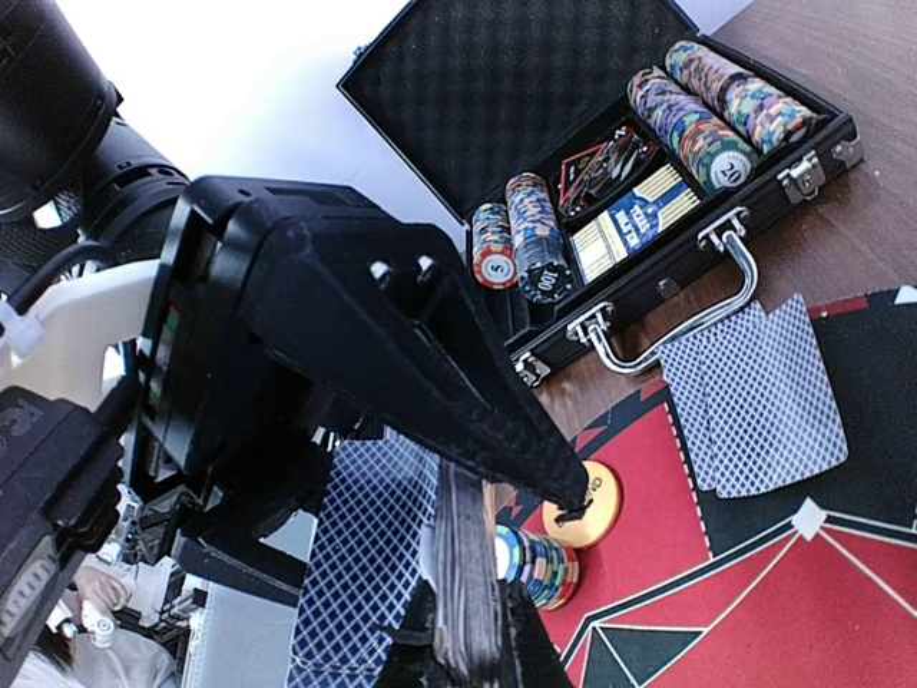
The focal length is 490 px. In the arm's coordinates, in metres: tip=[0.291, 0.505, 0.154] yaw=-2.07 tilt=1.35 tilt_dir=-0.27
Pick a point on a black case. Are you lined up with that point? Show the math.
Black case: at (485, 92)
Spot straight below the gripper: (706, 645)
Gap right in the picture ≈ 0.013 m, ignoring height (the point only appears left of the landing spot because of the viewpoint)
Gap up in the picture ≈ 0.440 m
Picture right, in the arm's axes = (cos(yaw), sin(yaw)) = (cos(-2.07), sin(-2.07)) = (-0.479, -0.878)
Picture up, in the arm's axes = (-sin(yaw), cos(yaw)) = (0.878, -0.479)
Move = gap right · picture right + gap up · picture up = 0.013 · (-0.479, -0.878) + 0.440 · (0.878, -0.479) = (0.380, -0.222) m
Goal = tip + move = (0.291, 0.505) + (0.380, -0.222) = (0.671, 0.283) m
Length of the move = √(0.380² + (-0.222)²) = 0.440 m
Lined up (within 0.02 m)? 0.440 ≥ 0.02, so no
